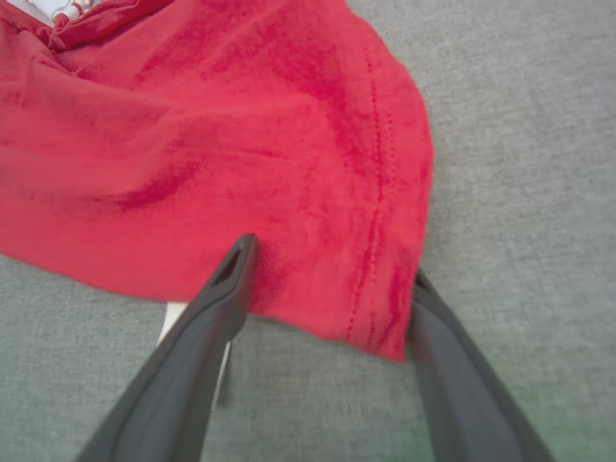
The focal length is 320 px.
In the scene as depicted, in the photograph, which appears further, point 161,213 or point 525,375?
point 161,213

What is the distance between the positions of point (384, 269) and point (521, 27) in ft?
0.350

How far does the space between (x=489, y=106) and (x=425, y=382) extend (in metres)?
0.086

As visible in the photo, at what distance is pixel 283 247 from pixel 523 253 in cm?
6.8

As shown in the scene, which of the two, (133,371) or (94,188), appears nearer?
(133,371)

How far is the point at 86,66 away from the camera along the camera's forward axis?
7.62 inches

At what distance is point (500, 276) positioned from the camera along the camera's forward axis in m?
0.075

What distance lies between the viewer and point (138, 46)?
179 millimetres

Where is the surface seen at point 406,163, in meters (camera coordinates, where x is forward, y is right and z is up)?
(0.095, 0.031, 0.021)

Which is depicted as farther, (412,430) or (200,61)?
(200,61)

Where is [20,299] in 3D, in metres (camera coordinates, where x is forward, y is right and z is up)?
(0.126, -0.116, -0.028)

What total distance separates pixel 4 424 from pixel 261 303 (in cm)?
10.4

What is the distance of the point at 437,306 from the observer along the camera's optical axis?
0.075 m

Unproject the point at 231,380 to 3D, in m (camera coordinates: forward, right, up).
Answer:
(0.088, -0.021, -0.042)

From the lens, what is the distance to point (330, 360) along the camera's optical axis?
0.083 m

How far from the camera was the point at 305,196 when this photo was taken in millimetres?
104

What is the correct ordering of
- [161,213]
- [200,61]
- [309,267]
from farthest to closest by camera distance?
[200,61] → [161,213] → [309,267]

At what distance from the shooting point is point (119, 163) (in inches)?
5.40

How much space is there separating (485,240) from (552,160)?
0.031 meters

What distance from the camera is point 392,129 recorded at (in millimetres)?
100

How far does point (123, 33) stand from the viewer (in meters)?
0.189

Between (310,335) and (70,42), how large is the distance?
26.9 cm

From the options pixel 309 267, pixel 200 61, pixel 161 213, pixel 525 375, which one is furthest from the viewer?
pixel 200 61
